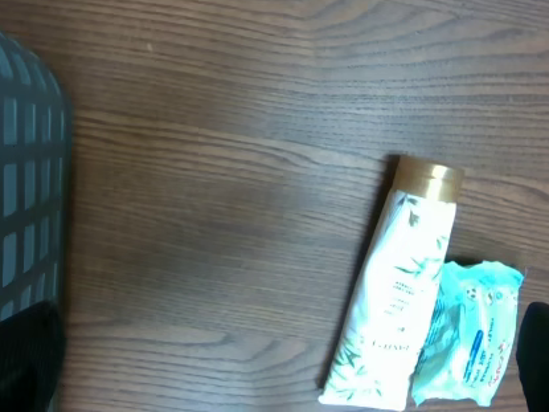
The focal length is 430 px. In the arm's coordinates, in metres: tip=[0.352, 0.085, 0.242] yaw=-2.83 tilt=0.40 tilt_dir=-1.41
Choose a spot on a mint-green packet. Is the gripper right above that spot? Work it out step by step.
Mint-green packet: pixel (461, 370)
Where the gripper would land: (264, 199)
Error right in the picture ≈ 0.153 m
Error up in the picture ≈ -0.129 m
Picture right, in the arm's axes = (cos(yaw), sin(yaw)) = (cos(-2.83), sin(-2.83)) = (-0.952, -0.307)
Picture up, in the arm's axes = (-sin(yaw), cos(yaw)) = (0.307, -0.952)
Move = error right × picture right + error up × picture up = 0.153 × (-0.952, -0.307) + (-0.129) × (0.307, -0.952) = (-0.185, 0.076) m
Target = tip + move = (0.352, 0.085) + (-0.185, 0.076) = (0.167, 0.161) m
Length of the move = √((-0.185)² + 0.076²) = 0.200 m
Lined up (within 0.02 m)? 0.200 ≥ 0.02, so no
